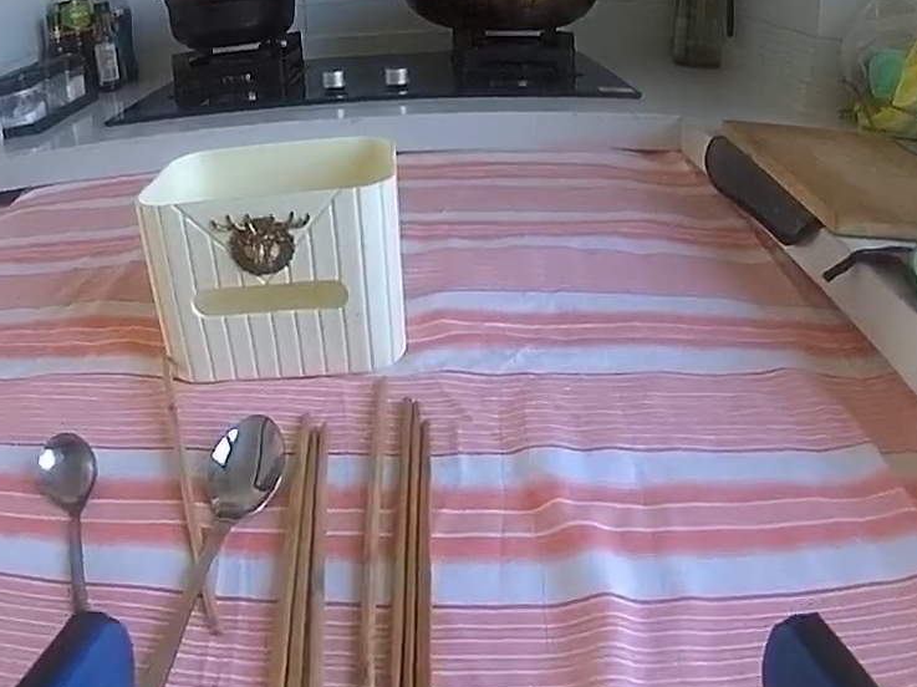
Q: In this image, would the cream utensil box at (274,250) be right or left of the wooden board at (862,182)?
[1] left [2] right
A: [1]
Q: Based on the image, is the cream utensil box at (274,250) more than 10 cm across?
[1] No [2] Yes
A: [2]
Q: camera frame: the location of the wooden board at (862,182) relative to the stove at (482,65), as left/right, up/down, forward/back distances?
[1] left by 32.6 cm, then down by 29.6 cm, then back by 46.9 cm [2] right by 32.6 cm, then up by 29.6 cm, then back by 46.9 cm [3] right by 32.6 cm, then down by 29.6 cm, then back by 46.9 cm [4] left by 32.6 cm, then up by 29.6 cm, then back by 46.9 cm
A: [3]
